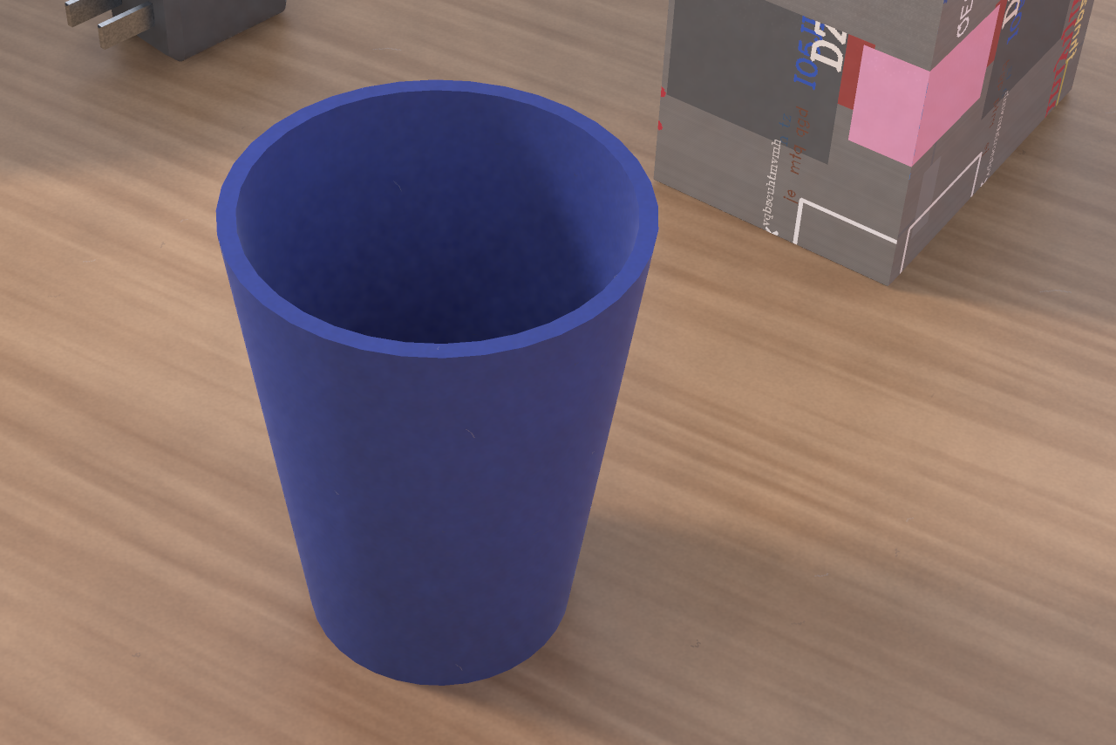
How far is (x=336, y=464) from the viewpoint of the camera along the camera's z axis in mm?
314

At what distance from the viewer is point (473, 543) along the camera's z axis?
12.76 inches

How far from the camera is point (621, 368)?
1.053 ft

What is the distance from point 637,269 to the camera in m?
0.304

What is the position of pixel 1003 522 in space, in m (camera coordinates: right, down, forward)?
(0.085, 0.029, 0.389)

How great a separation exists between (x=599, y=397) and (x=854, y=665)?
0.269ft

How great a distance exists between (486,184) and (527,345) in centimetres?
6.2

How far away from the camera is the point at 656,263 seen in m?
0.442

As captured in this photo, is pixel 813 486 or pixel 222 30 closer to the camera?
pixel 813 486

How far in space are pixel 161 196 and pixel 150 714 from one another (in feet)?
0.470

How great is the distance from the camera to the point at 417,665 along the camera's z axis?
351 millimetres

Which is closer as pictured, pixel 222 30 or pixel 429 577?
pixel 429 577

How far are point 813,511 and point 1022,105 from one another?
0.422ft

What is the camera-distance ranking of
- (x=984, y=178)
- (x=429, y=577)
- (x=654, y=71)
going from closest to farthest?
(x=429, y=577), (x=984, y=178), (x=654, y=71)

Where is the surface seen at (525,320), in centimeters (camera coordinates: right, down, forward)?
(-0.6, -0.9, 35.8)

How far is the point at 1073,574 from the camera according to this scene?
380mm

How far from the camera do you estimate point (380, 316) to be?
0.359 metres
